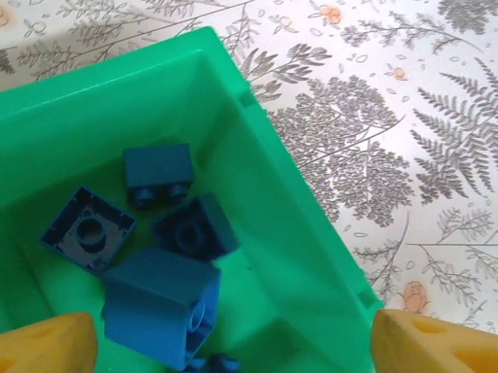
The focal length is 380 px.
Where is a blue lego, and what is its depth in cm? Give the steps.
Position in the image: (159, 311)
Edge pixels: (106, 289), (214, 323)
Apparent size = √((214 - 106)² + (323 - 289)²) = 113 px
Real size ≈ 4.7 cm
Distance = focal length × real size / apparent size = 380 × 4.7 / 113 = 15.8 cm
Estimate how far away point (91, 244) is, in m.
0.17
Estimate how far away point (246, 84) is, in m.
0.15
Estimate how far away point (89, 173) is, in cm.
19.3
